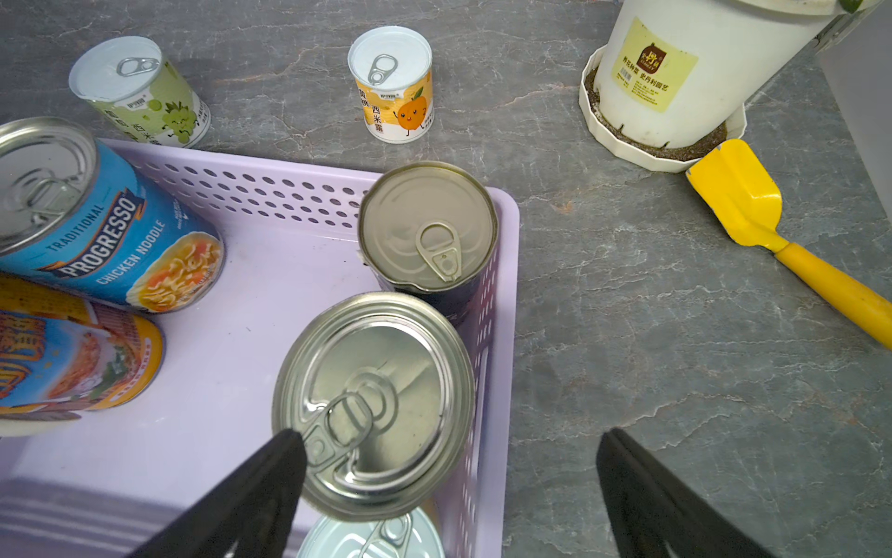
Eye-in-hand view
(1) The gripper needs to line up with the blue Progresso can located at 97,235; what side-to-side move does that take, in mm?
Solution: 205 mm left
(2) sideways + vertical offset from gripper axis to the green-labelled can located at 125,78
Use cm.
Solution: 28.0 cm left, 10.6 cm up
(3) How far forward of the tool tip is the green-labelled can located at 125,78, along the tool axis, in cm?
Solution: approx. 24.4 cm
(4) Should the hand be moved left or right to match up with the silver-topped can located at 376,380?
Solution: left
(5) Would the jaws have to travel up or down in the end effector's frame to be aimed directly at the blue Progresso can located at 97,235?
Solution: up
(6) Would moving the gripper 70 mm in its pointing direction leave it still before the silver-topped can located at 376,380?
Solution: no
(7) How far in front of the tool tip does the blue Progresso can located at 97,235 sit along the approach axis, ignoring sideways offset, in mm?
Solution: approx. 106 mm
